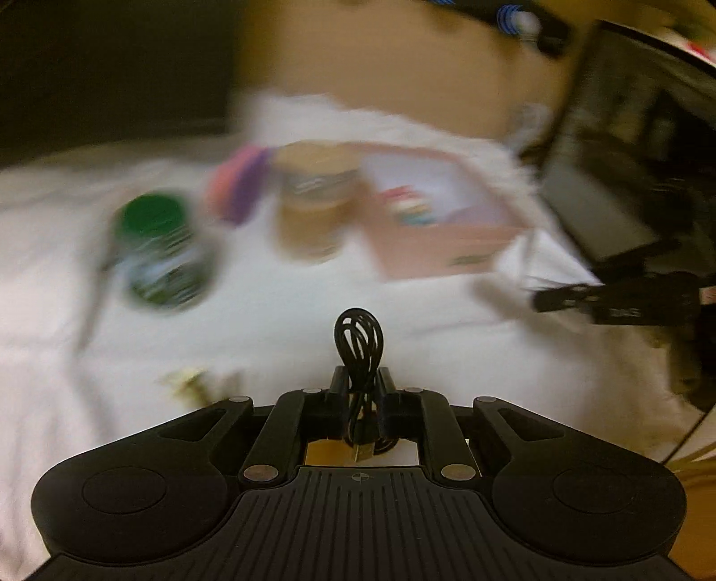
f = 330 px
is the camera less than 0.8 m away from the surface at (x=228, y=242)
Yes
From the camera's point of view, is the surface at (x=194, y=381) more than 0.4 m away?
No
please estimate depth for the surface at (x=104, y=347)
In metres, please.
Approx. 0.209 m
